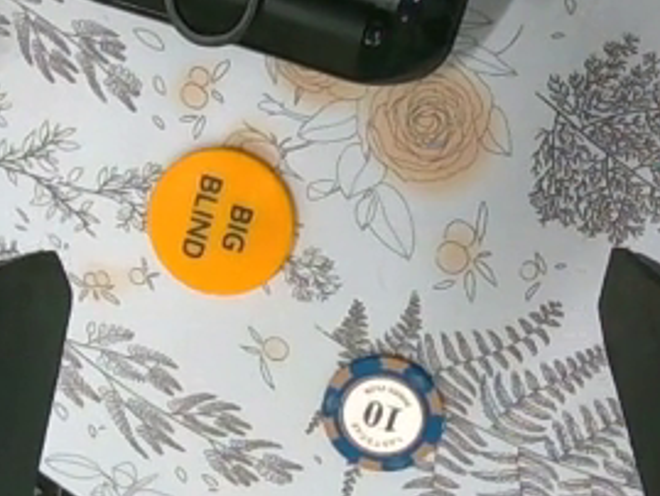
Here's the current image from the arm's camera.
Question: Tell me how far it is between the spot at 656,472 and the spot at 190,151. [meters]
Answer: ~0.21 m

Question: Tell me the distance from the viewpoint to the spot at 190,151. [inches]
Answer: ~12 in

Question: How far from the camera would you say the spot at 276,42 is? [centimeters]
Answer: ~28 cm

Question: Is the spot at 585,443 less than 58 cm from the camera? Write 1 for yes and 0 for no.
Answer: 1

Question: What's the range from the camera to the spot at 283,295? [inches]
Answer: ~13 in

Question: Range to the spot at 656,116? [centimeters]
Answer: ~29 cm

